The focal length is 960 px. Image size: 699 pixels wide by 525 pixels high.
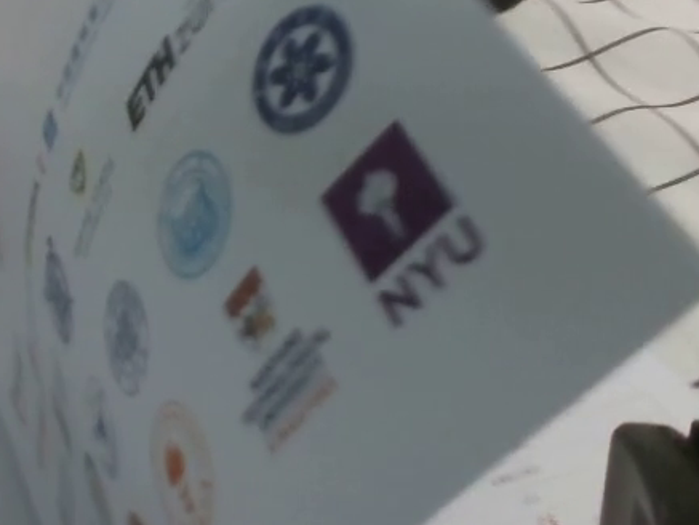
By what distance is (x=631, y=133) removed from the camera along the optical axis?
1.525 feet

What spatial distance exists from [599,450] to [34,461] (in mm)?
182

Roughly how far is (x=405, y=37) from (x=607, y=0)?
0.458 m

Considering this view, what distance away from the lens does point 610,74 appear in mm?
496

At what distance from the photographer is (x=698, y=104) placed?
0.487 m

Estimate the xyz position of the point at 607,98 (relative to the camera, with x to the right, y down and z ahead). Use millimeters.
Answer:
(126, -81, 481)

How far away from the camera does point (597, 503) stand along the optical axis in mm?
312

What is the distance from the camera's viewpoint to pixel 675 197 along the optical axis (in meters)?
0.438

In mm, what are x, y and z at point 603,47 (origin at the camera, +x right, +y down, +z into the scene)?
(134, -114, 518)

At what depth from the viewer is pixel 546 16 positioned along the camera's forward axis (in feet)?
1.731

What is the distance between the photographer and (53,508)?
0.245 metres

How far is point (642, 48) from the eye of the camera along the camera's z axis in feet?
1.710

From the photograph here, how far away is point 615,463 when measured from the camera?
11.3 cm

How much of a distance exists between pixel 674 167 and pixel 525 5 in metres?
0.137

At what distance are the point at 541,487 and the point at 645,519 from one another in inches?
8.78

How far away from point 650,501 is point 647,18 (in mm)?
495

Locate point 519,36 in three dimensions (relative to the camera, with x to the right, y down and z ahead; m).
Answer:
(0.089, -0.119, 0.511)
